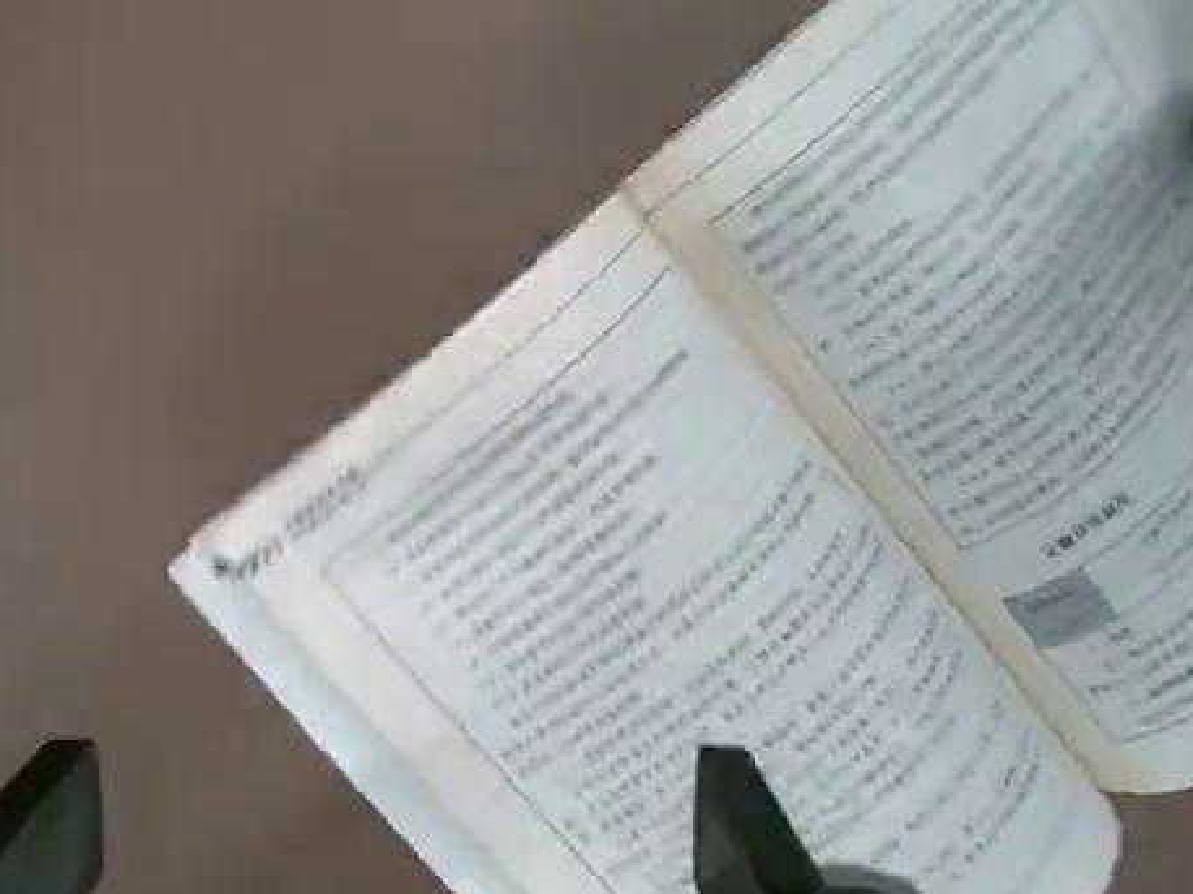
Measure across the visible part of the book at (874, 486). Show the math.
True size ≈ 23.6 cm
Endpoints: (620, 189), (1135, 791)
Size in pixels = √((1135 − 620)² + (791 − 189)²) = 792 px
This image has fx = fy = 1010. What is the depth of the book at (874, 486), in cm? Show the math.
Distance from the camera = focal length × true size ÷ size in pixels = 1010 × 23.6 ÷ 792 = 30.1 cm
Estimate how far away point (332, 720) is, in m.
0.287
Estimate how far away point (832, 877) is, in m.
0.109
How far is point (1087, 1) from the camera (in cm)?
27.6
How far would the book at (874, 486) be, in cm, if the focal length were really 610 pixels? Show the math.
Distance from the camera = focal length × true size ÷ size in pixels = 610 × 23.6 ÷ 792 = 18.2 cm
